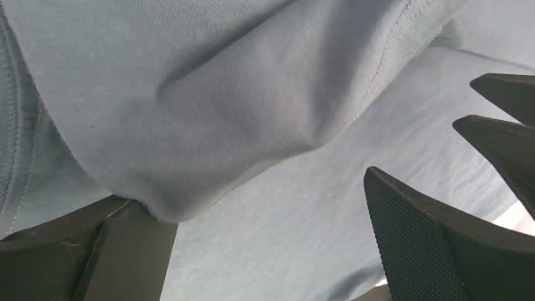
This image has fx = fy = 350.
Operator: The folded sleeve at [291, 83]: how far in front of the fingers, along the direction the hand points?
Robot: 16 mm.
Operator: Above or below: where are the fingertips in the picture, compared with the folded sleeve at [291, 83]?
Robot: Below.
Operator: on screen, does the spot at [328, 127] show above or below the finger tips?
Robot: Above.
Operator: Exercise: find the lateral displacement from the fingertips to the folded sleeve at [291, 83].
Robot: Right 7 mm.
